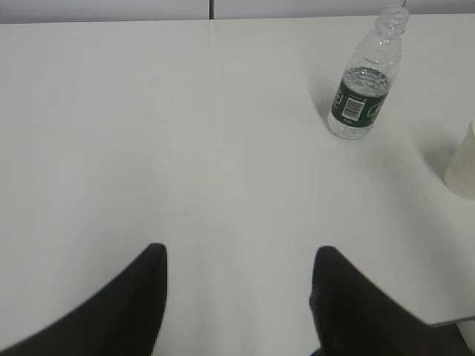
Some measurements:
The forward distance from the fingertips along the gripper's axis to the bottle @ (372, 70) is 333 mm.
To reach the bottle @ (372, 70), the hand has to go right.
